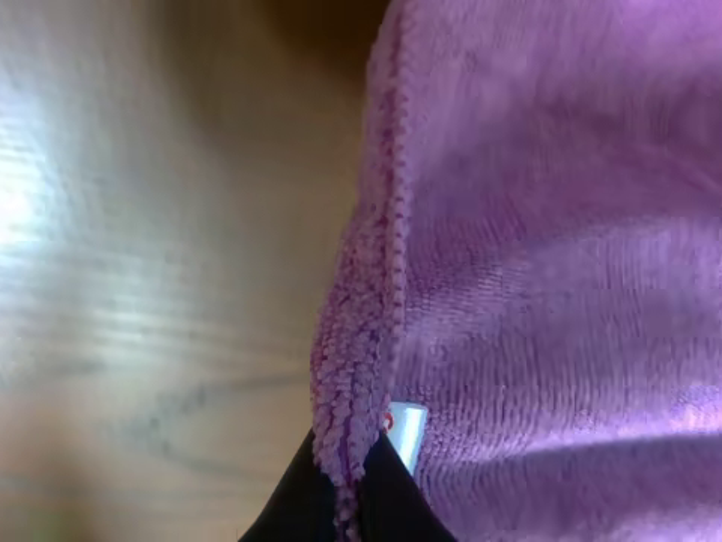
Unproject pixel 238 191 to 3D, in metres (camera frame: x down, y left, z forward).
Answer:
(-0.024, 0.037, 0.146)

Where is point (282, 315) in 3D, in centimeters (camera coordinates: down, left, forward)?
(1.6, 2.9, 17.8)

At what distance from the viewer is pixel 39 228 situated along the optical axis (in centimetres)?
13.0

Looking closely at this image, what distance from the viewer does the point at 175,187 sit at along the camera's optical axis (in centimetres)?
13.8

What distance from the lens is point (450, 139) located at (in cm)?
15.1

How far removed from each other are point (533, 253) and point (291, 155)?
85 mm

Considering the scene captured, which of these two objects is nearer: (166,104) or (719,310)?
(166,104)

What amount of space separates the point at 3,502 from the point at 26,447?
3.2cm

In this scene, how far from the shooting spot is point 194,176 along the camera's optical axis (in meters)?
0.139

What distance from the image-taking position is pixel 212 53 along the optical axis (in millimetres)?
123

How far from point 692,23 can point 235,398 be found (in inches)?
8.04

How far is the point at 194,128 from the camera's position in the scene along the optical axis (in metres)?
0.131

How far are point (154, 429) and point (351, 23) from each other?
161mm

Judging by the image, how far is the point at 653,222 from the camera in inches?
6.71

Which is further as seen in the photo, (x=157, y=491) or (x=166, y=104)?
(x=157, y=491)

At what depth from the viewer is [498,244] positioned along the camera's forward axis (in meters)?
0.160

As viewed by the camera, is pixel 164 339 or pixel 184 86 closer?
pixel 184 86

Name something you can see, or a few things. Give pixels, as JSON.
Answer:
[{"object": "small white tag", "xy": [406, 429]}]
